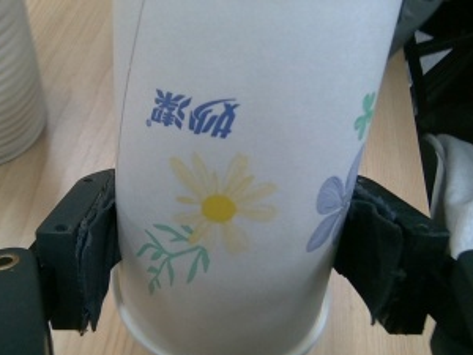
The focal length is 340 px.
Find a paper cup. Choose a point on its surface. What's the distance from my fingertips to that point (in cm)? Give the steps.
Where the fingertips would meet: pixel (218, 195), depth ≈ 11.2 cm
Paper cup: pixel (232, 205), depth ≈ 6.8 cm
Forward = object depth - fingertip depth = 6.8 - 11.2 = -4.4 cm
Right of the fingertips ≈ -0.1 cm
Down from the fingertips ≈ 0.1 cm
Distance = √(forward² + right² + down²) = √((-4.4)² + (-0.1)² + 0.1²) = 4.4 cm
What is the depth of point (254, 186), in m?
0.066
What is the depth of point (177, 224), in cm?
7.2
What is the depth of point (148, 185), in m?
0.072
